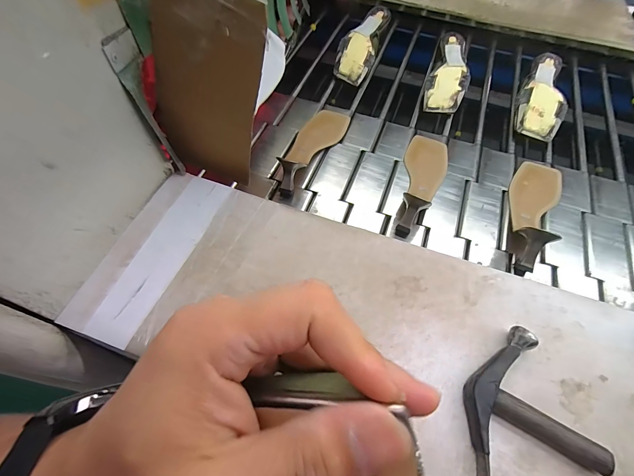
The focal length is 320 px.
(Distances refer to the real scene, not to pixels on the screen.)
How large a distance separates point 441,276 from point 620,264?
12.37 inches

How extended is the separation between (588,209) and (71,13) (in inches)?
28.91

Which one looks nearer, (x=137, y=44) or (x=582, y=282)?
(x=137, y=44)

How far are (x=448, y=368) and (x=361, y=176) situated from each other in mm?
331

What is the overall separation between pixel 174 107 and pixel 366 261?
32.1 centimetres

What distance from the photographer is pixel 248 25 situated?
33.5cm

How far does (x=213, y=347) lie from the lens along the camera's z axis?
0.099 metres

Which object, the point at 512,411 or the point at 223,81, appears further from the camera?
the point at 223,81

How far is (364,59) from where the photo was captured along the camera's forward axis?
2.229ft

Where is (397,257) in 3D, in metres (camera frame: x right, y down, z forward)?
(0.105, 0.026, 0.414)

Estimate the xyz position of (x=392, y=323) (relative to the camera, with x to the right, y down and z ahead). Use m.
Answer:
(0.088, 0.100, 0.371)

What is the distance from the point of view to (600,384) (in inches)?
13.45

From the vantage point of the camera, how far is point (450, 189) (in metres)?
0.544

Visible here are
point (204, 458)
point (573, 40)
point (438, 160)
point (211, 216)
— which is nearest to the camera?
point (204, 458)

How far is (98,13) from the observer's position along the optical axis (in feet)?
0.984

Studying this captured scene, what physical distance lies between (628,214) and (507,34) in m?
0.545

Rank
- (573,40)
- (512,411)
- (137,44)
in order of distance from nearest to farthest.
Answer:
1. (512,411)
2. (137,44)
3. (573,40)

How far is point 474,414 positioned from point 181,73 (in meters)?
0.488

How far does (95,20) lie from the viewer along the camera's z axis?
0.982 feet

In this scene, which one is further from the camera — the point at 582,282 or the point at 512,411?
the point at 582,282

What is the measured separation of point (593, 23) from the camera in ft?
2.500

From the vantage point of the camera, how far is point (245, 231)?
42.5 centimetres

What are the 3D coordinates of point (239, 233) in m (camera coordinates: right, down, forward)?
(-0.104, -0.006, 0.424)
